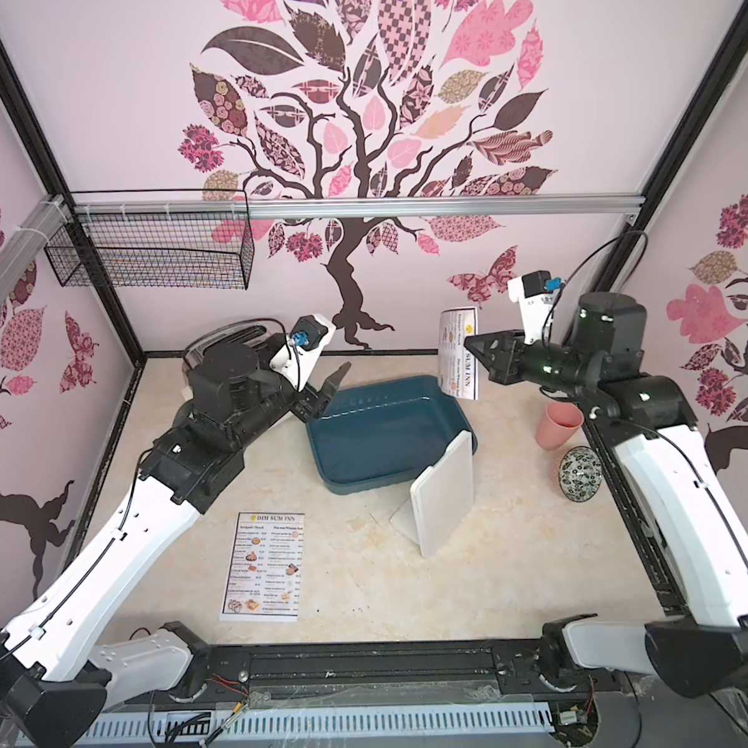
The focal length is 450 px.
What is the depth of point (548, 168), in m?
0.914
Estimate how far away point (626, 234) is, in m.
0.991
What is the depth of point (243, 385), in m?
0.461
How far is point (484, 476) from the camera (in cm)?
99.7
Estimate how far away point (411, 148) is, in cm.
87.8
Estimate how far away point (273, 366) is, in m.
0.571
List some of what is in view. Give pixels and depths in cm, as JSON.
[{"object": "white acrylic menu holder", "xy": [446, 487], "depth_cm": 89.1}, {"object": "black wire basket", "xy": [206, 249], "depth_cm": 81.7}]
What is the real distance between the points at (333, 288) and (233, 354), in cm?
70.4
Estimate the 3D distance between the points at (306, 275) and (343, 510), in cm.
56.8
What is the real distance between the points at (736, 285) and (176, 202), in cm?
103.9
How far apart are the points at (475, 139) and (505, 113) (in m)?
0.062
